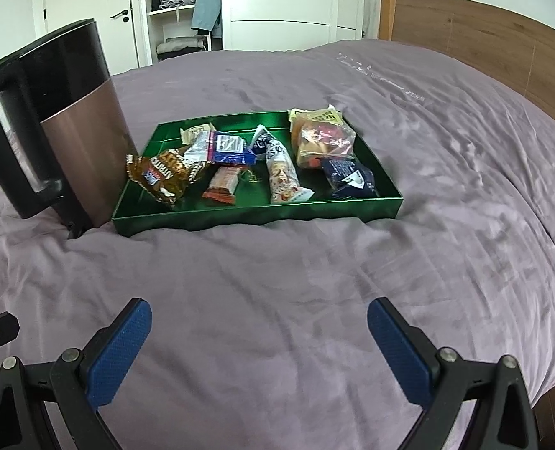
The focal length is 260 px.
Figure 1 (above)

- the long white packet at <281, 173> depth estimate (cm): 26.3
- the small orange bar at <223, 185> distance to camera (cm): 27.8
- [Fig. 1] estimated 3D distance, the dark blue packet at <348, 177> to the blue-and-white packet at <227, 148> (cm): 14.4
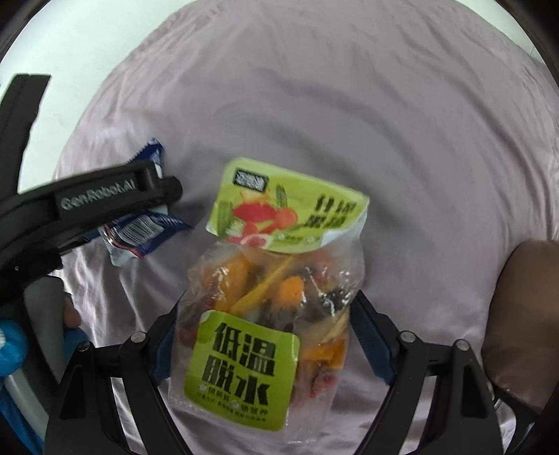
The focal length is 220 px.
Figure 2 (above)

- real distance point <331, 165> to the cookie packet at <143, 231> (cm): 12.5
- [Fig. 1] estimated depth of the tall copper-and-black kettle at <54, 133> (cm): 16.0
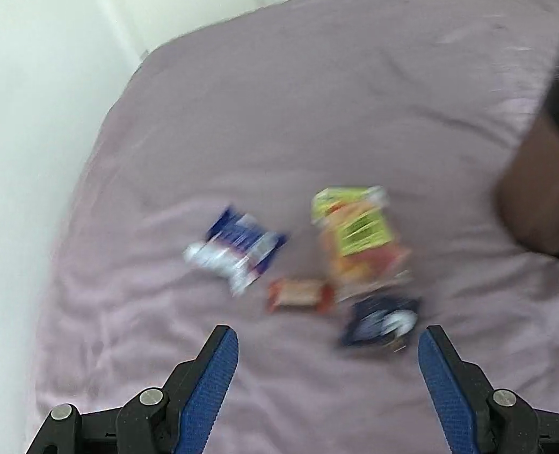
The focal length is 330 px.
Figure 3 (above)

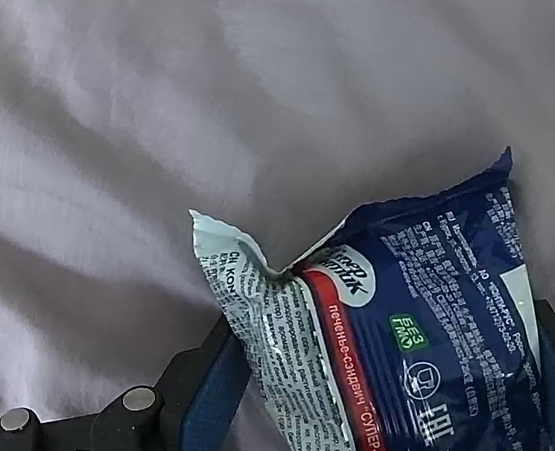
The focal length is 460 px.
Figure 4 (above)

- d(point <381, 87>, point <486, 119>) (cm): 2.9
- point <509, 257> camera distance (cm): 9.1
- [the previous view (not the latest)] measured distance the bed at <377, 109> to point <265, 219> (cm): 22.7
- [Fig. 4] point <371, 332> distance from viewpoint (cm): 8.8
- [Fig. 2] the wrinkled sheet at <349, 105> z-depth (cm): 12.3
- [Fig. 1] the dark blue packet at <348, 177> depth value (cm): 26.6
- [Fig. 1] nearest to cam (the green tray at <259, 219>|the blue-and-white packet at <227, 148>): green tray
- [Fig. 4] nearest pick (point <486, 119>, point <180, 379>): point <180, 379>
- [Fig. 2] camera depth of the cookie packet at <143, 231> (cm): 12.3
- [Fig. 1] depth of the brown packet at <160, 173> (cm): 25.9
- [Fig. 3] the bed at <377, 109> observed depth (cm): 42.9
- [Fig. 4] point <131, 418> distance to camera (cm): 7.5
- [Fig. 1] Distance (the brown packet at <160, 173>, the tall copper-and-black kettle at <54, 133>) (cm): 12.9
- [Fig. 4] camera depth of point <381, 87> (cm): 11.0
